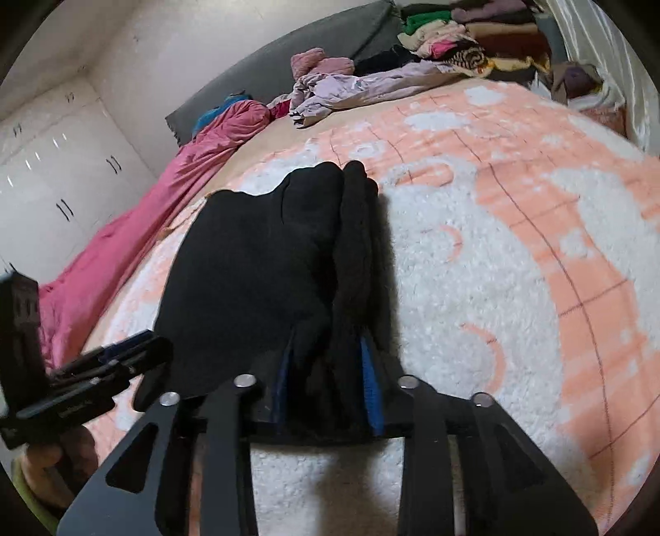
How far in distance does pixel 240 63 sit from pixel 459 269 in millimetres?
2264

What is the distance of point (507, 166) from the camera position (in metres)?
0.181

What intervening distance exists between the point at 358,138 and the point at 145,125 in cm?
286.4

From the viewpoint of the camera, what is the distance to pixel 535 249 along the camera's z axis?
0.117m

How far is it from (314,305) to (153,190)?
0.980m

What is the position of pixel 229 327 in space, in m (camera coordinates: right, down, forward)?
(-0.065, 0.038, 0.157)

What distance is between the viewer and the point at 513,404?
0.077 metres

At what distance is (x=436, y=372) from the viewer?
0.105m

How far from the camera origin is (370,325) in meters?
0.129

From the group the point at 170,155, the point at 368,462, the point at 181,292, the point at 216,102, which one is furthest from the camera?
the point at 170,155

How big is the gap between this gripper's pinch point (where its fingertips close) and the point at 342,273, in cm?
3.7

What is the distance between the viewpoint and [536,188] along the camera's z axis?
148 millimetres

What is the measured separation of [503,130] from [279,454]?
0.396m

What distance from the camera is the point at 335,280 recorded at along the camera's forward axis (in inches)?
5.81

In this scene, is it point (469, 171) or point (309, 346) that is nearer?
point (309, 346)

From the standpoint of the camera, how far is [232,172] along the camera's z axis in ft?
2.514

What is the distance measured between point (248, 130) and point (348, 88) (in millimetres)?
816

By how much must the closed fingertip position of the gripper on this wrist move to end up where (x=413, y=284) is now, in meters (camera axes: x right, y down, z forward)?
(0.052, -0.028, 0.022)

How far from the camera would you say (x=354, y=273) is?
0.140m

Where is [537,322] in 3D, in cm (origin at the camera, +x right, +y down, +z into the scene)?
(10.4, 2.6, 9.2)

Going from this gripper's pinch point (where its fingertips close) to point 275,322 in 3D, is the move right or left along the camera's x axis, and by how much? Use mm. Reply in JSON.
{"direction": "left", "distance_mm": 32}

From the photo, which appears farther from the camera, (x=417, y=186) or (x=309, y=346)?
(x=417, y=186)

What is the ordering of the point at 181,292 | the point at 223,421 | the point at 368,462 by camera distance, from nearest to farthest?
the point at 223,421
the point at 368,462
the point at 181,292

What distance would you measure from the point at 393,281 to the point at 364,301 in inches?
1.59

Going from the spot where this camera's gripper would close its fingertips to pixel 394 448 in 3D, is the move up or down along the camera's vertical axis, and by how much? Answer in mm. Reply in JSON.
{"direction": "down", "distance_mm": 43}

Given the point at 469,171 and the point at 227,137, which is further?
the point at 227,137

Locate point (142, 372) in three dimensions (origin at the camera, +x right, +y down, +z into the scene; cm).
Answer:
(-12.9, 7.1, 13.1)
